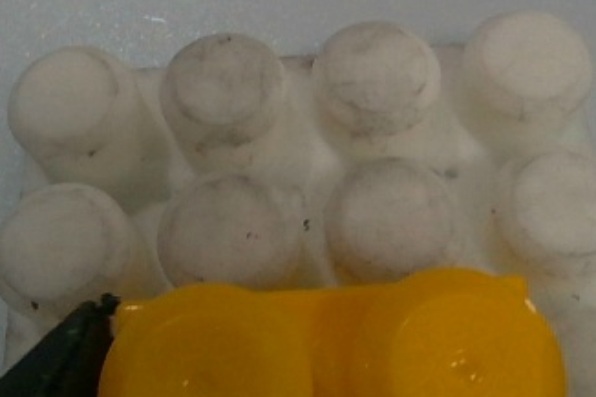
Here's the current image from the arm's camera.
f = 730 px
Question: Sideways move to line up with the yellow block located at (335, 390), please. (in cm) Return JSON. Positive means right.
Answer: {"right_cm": -0.4}

